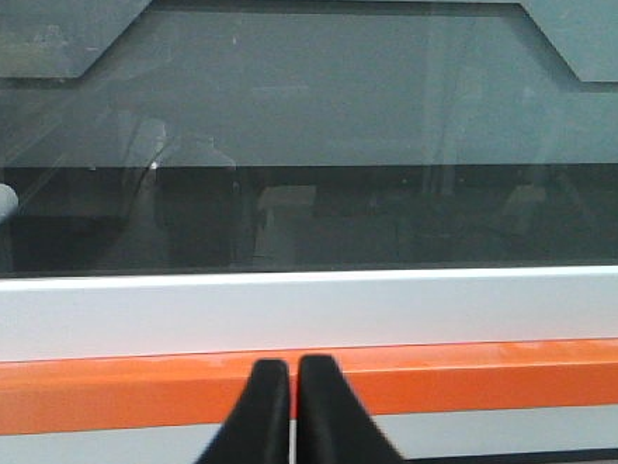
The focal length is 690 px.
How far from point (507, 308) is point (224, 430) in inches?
10.29

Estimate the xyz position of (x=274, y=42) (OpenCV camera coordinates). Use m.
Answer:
(-0.048, -0.265, 0.966)

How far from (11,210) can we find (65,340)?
0.475 meters

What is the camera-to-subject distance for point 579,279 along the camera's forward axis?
0.328 m

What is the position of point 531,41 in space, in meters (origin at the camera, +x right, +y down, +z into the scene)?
(0.321, -0.276, 1.012)

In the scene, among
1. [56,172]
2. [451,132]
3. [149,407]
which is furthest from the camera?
[451,132]

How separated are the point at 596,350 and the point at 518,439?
0.194ft

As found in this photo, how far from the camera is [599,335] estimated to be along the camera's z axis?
34.1 cm

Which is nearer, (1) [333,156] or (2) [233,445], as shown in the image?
(2) [233,445]

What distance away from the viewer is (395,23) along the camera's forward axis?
3.212 feet

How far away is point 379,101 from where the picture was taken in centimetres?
101.6

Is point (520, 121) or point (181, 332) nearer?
point (181, 332)

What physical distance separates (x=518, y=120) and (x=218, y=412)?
87.2 cm

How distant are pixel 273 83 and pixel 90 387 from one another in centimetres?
74.9

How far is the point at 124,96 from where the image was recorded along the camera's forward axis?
962 millimetres

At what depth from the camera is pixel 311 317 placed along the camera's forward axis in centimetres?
31.6

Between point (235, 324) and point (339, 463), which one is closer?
point (339, 463)

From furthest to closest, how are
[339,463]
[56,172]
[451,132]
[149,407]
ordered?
1. [451,132]
2. [56,172]
3. [149,407]
4. [339,463]

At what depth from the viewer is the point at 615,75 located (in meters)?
1.039

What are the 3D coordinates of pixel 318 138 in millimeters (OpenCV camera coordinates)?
(13, -139, 1025)

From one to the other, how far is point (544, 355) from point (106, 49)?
2.533 ft

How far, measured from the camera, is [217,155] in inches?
39.82

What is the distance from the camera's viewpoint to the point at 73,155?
3.222 ft
